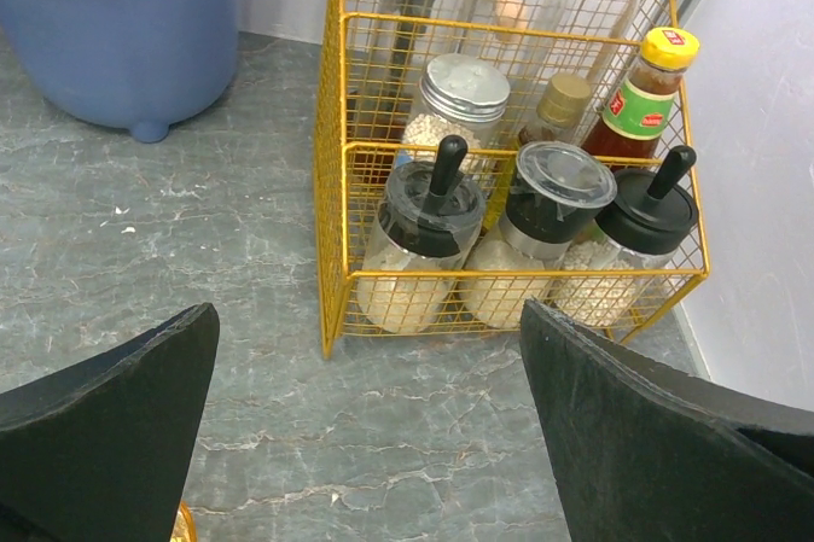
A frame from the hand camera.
Which side should I shove the black knobbed lid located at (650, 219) from, left or right, so it slides out of the frame across the more distant side edge? -> Right.
If someone blew on the black knobbed lid from the side facing the middle of the photo, which way would it drift in the image, left or right? -> Right.
Drag the sauce bottle located at (624, 134) horizontally toward the nearest side edge of the frame. Which of its sides is at the front, right or left? -> Right.
